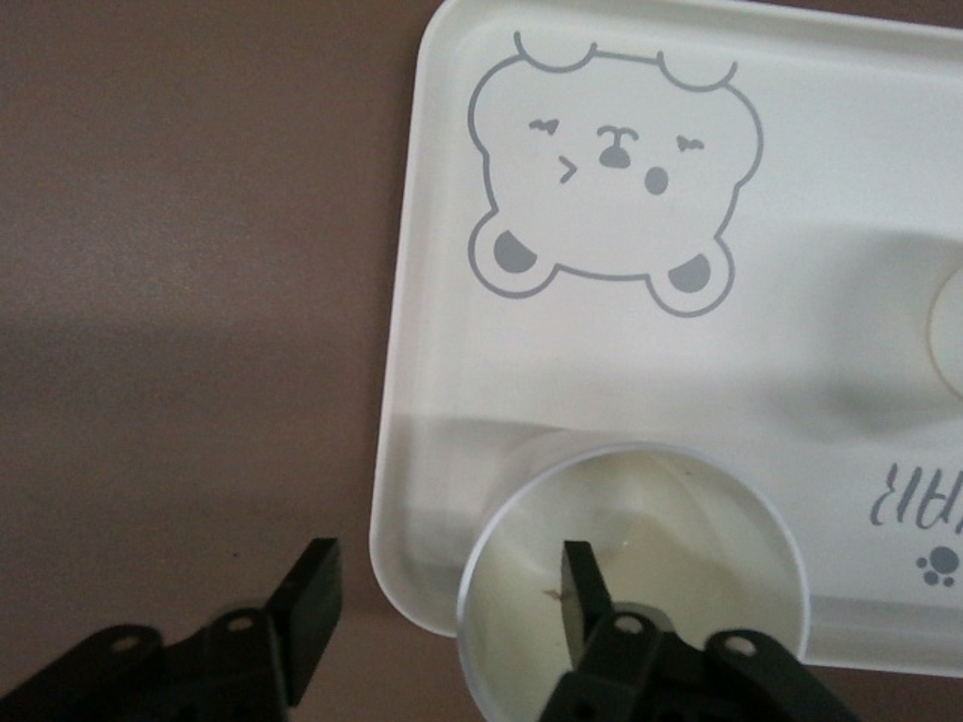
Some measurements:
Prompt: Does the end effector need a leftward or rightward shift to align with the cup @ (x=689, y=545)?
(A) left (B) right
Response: B

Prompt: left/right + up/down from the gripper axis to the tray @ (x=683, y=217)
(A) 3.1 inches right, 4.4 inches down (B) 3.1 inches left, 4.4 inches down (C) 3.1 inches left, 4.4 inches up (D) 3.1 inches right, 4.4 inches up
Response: D

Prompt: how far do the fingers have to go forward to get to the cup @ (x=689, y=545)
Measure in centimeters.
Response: 1.1 centimeters.

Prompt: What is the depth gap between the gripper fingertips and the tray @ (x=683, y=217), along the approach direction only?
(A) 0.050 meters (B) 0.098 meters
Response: A

